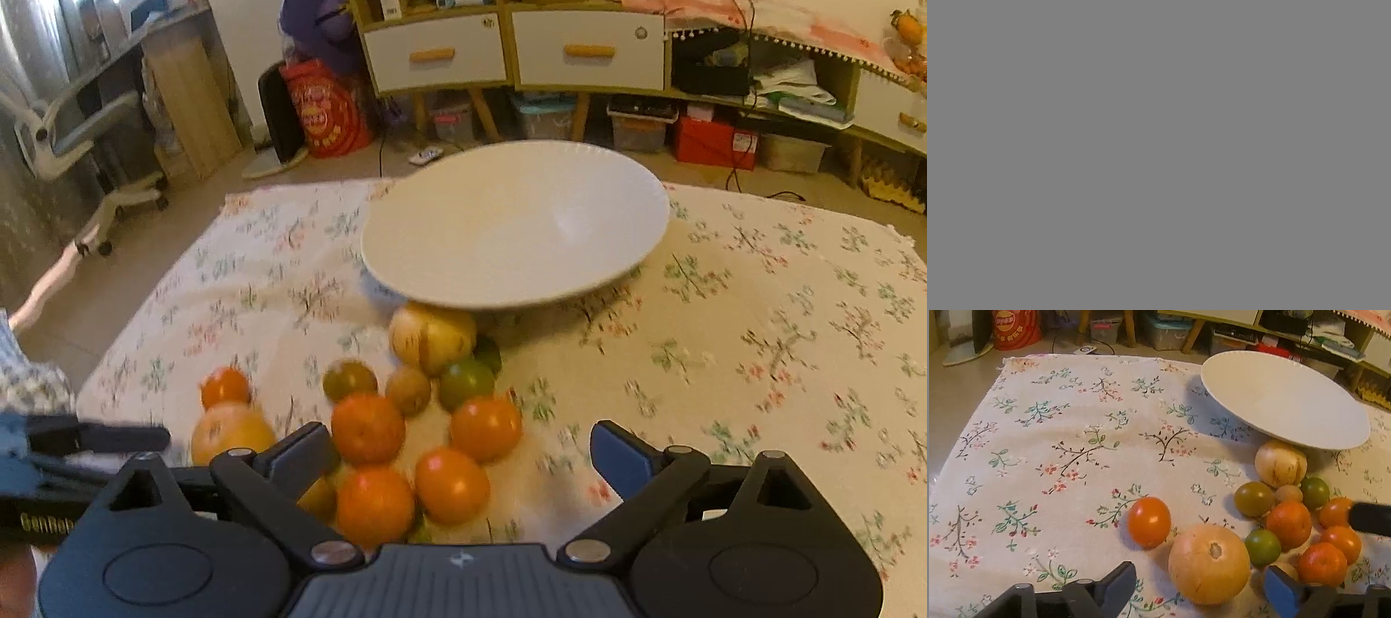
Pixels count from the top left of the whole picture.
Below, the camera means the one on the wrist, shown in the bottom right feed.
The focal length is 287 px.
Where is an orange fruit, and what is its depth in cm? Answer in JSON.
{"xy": [1149, 521], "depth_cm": 18.4}
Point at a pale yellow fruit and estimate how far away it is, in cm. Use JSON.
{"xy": [1280, 464], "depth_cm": 24.0}
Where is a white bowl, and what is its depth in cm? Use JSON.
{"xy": [1286, 402], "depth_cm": 35.3}
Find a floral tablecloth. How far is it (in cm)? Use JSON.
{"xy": [1055, 455], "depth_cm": 22.2}
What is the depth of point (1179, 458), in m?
0.256
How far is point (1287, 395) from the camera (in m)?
0.356
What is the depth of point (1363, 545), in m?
0.238
